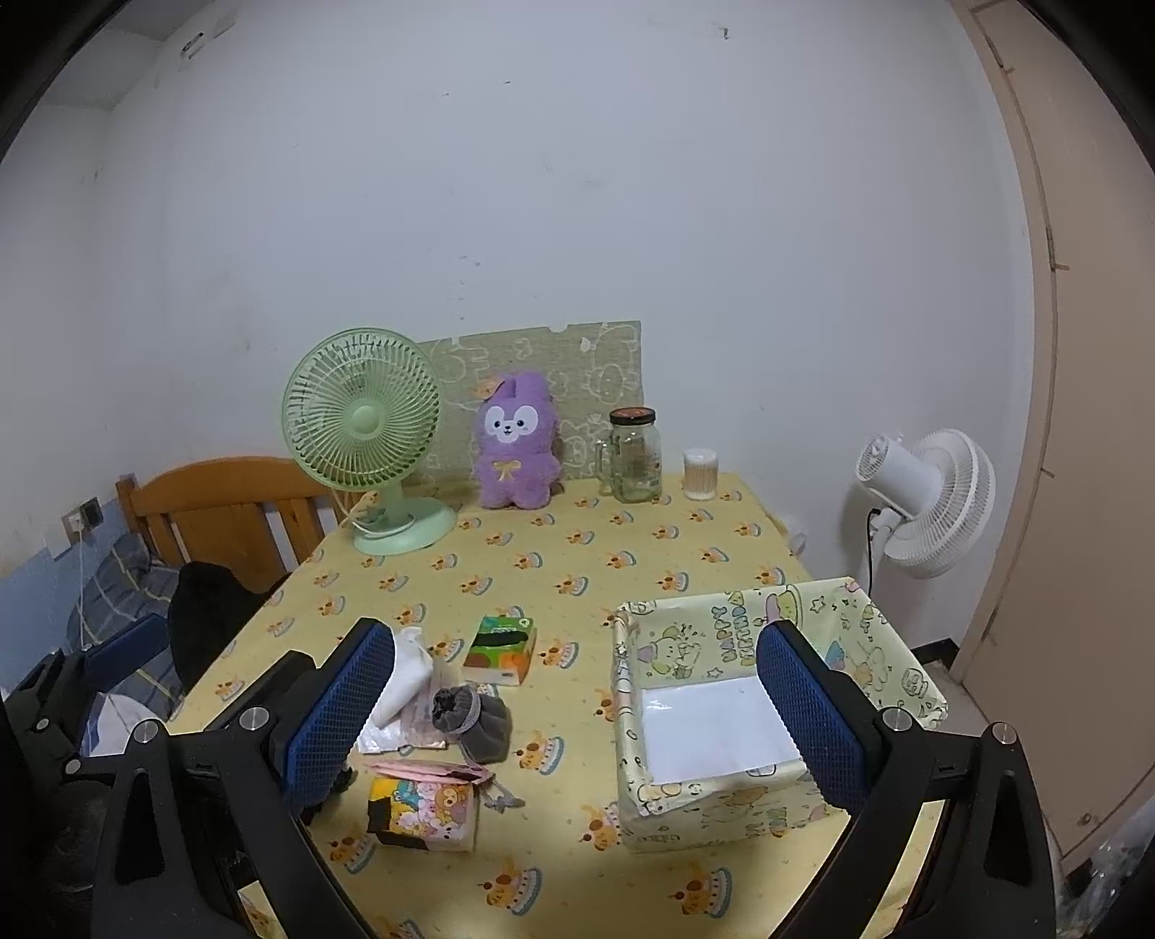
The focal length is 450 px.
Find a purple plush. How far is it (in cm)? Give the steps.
Pixel: (515, 467)
Edges: (517, 374), (517, 505)
Apparent span = 505 - 374 = 131 px
Actual span: about 22.1 cm
Distance = focal length * actual span / apparent span = 450 * 22.1 / 131 = 75.9 cm
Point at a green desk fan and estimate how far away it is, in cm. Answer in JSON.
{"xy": [362, 399], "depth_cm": 48.9}
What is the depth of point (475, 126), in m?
0.561
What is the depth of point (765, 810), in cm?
18.7
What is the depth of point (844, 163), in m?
0.547
